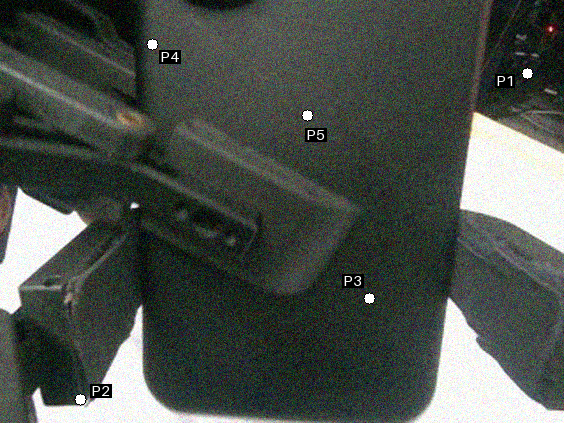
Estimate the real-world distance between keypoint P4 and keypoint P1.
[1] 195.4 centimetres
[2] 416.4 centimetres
[1] 195.4 centimetres
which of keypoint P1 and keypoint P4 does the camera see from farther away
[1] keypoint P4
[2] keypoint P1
[2] keypoint P1
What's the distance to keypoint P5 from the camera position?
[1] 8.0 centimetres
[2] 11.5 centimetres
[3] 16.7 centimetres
[1] 8.0 centimetres
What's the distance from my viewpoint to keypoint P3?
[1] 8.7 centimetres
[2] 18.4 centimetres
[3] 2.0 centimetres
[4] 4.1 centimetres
[1] 8.7 centimetres
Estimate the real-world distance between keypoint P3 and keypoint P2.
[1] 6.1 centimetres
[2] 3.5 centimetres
[1] 6.1 centimetres
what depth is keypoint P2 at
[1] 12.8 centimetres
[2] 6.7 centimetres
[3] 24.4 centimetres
[2] 6.7 centimetres
